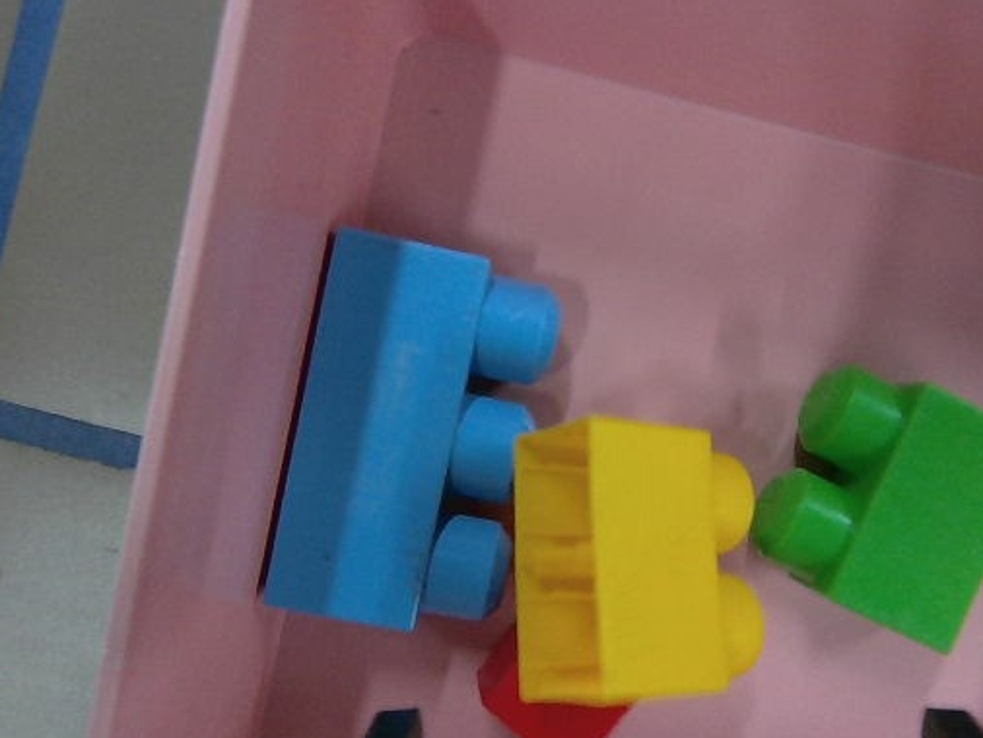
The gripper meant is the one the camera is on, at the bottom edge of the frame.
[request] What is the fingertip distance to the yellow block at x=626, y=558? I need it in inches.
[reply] About 1.4 inches.
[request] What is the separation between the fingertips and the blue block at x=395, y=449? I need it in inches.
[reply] About 4.0 inches.
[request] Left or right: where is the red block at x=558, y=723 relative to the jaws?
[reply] Left.
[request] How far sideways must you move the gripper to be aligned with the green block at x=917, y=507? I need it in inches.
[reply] 2.7 inches right.
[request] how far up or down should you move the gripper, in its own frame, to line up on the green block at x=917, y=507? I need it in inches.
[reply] 0.8 inches up.
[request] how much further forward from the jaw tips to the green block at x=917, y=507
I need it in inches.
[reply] About 3.2 inches.
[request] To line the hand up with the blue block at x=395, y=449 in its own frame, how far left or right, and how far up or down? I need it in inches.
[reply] 2.6 inches left and 1.5 inches up.
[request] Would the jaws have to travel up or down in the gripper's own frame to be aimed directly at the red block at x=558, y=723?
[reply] Down.
